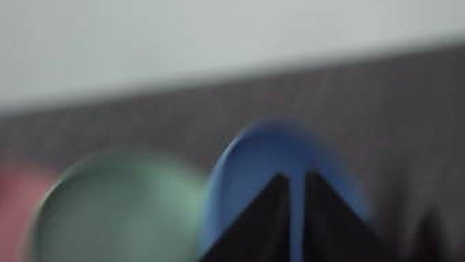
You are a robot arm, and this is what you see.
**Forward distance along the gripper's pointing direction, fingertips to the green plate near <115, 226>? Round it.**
Roughly 0.33 m

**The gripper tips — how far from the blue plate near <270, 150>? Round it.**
Roughly 0.34 m

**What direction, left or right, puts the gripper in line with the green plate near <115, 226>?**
Left

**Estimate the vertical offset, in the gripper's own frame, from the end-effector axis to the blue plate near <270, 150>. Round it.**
Down 0.17 m

